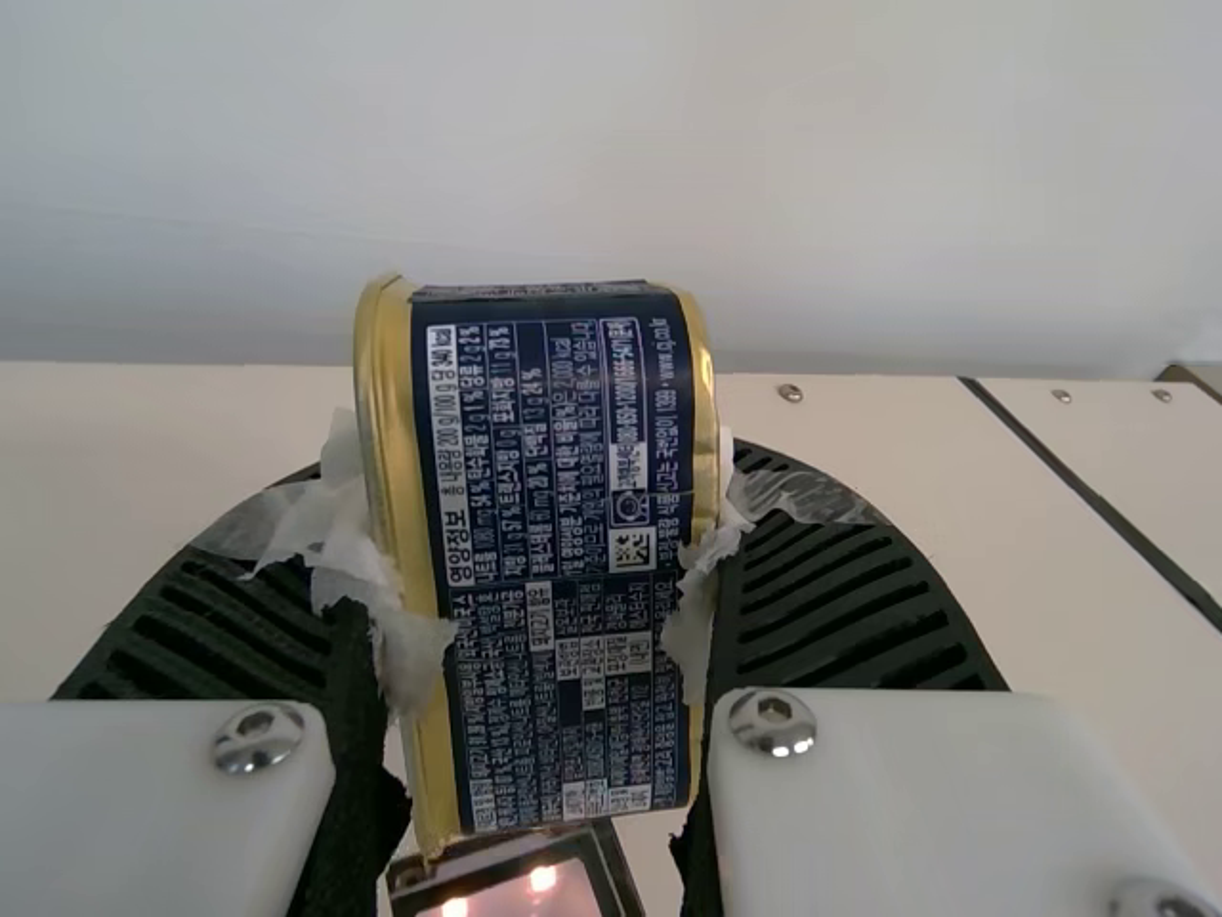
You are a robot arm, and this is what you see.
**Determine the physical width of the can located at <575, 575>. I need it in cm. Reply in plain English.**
I'd estimate 4.1 cm.

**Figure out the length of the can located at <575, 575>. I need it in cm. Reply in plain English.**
8.1 cm or so.

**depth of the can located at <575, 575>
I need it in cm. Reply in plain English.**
It's roughly 10.4 cm from the lens.

